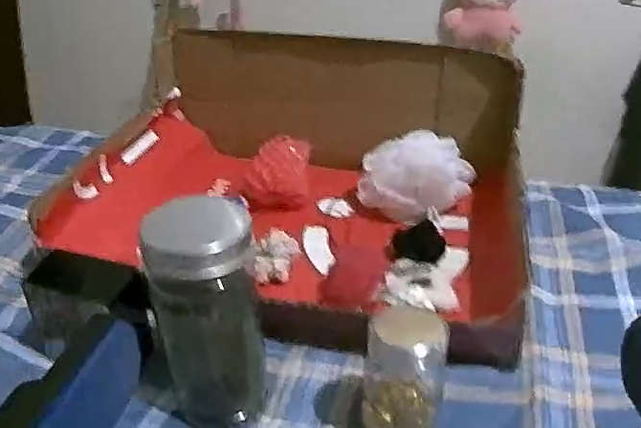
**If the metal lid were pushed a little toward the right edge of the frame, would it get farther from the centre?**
no

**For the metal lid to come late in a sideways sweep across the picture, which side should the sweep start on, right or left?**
right

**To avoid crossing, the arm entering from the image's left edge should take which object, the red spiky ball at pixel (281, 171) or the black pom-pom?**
the red spiky ball

